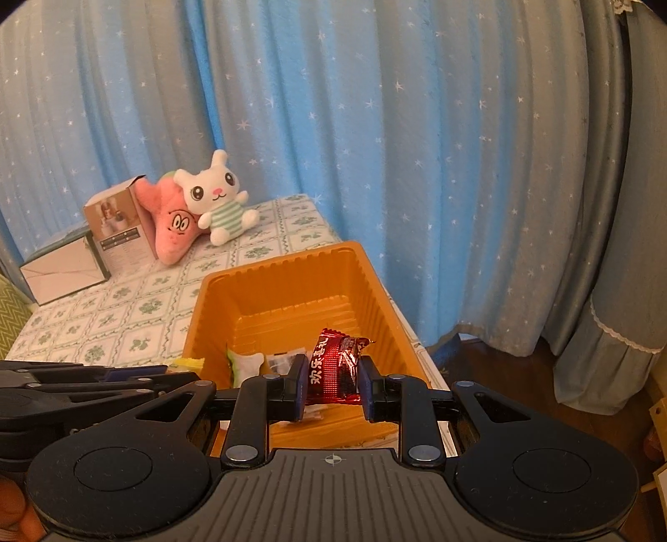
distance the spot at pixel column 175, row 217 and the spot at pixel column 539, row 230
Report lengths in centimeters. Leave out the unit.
103.3
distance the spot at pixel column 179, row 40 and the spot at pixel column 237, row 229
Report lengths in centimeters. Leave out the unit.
53.2
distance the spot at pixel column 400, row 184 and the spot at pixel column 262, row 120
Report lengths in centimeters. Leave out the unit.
41.2
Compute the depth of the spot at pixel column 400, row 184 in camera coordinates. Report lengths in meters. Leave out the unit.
0.829
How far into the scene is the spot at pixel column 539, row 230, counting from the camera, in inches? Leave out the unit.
33.0
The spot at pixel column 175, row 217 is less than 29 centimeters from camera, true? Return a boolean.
false
